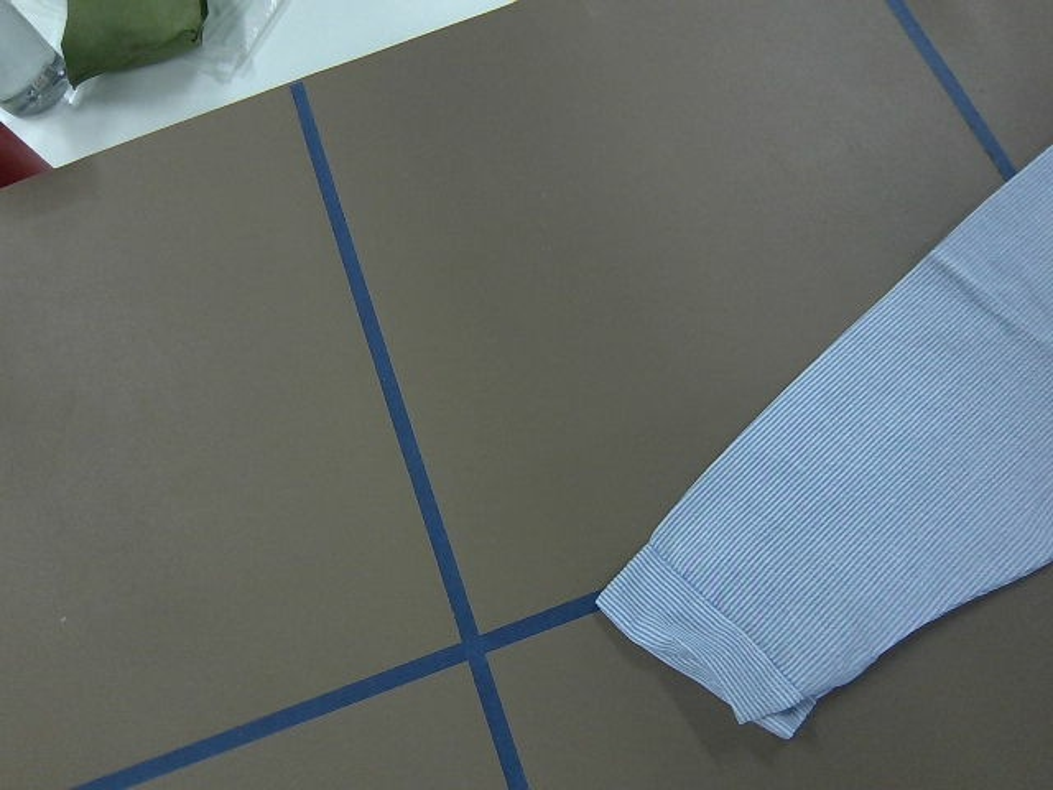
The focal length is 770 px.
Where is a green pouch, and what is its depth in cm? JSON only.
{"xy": [111, 33], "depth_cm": 63.2}
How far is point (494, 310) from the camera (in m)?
0.466
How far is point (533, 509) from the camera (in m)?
0.428
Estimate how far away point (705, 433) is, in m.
0.433
